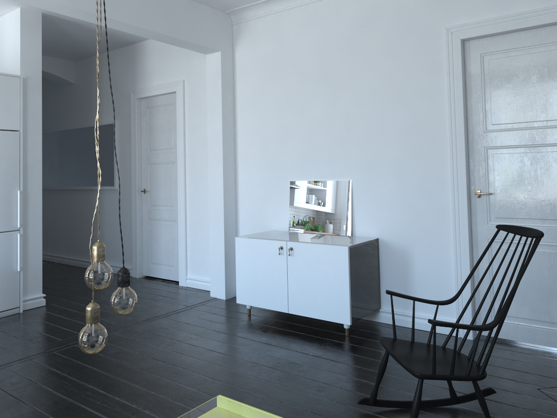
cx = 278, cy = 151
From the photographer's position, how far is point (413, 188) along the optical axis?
4.04 metres

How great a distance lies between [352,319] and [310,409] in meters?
6.92

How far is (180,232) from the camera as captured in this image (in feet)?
18.9

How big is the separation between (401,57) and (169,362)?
3.03 metres

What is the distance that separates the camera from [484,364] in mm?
2302

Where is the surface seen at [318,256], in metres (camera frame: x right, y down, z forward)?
(0.33, 0.86, 3.94)

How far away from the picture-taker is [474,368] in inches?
93.8

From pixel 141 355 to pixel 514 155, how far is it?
10.4ft

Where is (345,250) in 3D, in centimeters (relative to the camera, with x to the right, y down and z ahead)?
(53, 78, 379)

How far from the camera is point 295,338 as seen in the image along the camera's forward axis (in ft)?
12.5

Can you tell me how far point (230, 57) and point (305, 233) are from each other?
2.50m

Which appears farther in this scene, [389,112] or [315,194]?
[315,194]

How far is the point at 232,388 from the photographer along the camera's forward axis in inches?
117

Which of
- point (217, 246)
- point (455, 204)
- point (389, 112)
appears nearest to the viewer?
point (455, 204)

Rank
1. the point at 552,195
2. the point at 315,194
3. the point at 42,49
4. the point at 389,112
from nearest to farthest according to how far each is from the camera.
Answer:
the point at 552,195
the point at 389,112
the point at 315,194
the point at 42,49

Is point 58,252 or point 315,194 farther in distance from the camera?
point 58,252

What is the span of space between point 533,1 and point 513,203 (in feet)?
4.94

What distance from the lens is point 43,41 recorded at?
6.20 m

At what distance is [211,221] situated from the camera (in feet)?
17.0

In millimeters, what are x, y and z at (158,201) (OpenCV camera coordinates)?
(-1537, 631, 6138)

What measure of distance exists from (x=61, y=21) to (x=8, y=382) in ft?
12.6

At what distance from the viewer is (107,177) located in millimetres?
6696

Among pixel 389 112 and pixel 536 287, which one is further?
pixel 389 112
